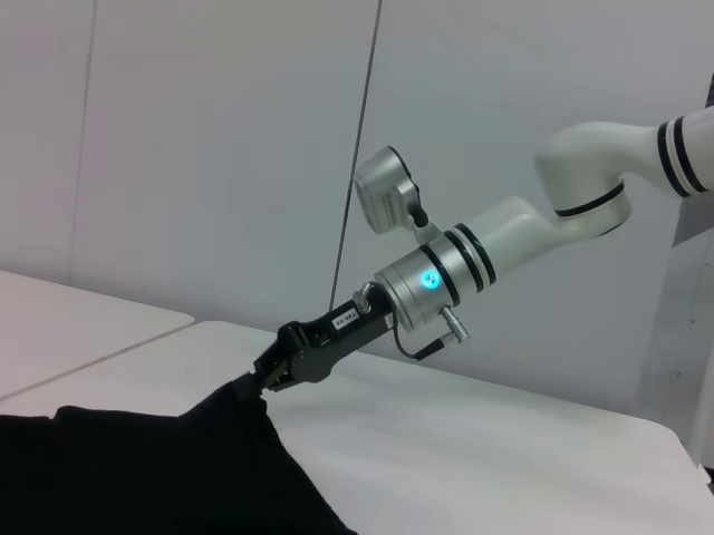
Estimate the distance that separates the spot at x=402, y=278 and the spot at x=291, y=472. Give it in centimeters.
17.4 cm
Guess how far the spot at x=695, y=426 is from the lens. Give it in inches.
66.8 in
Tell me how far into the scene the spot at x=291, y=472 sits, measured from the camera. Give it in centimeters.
48.2 cm
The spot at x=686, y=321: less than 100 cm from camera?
No
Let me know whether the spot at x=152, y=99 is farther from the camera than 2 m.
No
